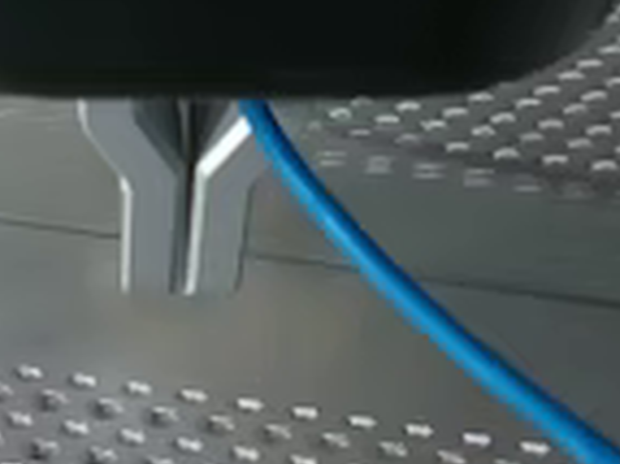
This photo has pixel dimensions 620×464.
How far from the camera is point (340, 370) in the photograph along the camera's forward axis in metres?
0.494

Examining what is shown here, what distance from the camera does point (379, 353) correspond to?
502mm

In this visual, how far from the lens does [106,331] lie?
48.6 centimetres

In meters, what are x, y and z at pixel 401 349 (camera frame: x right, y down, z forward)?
(0.033, 0.043, 0.504)

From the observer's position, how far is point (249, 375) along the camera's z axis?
0.486 metres

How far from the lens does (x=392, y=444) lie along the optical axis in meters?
0.479

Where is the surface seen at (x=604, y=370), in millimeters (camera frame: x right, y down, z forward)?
(106, 51, 514)

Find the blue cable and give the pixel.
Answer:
(505, 383)

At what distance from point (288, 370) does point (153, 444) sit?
0.196 feet

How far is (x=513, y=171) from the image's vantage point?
570mm

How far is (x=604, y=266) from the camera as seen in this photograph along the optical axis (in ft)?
1.789

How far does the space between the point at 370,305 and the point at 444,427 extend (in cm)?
5.5

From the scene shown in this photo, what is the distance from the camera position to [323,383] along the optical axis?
48.9cm
